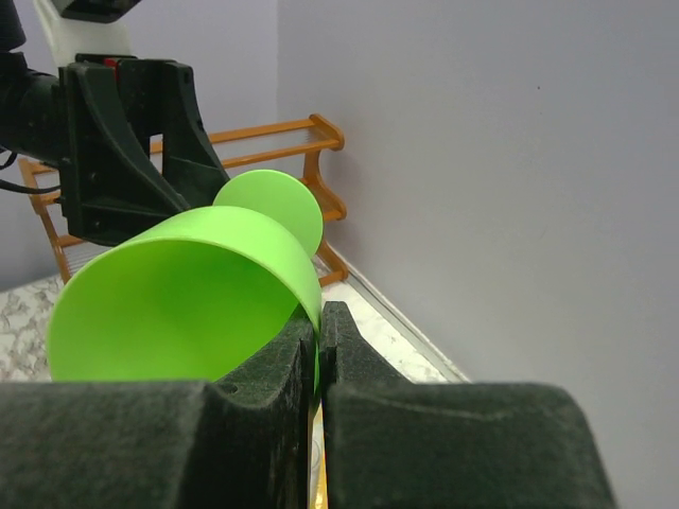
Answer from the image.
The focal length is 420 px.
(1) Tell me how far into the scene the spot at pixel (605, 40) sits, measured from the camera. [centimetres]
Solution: 44.2 cm
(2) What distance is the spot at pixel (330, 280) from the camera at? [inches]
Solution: 34.9 in
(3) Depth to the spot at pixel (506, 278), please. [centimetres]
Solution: 64.2 cm
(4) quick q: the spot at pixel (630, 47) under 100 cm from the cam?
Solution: Yes
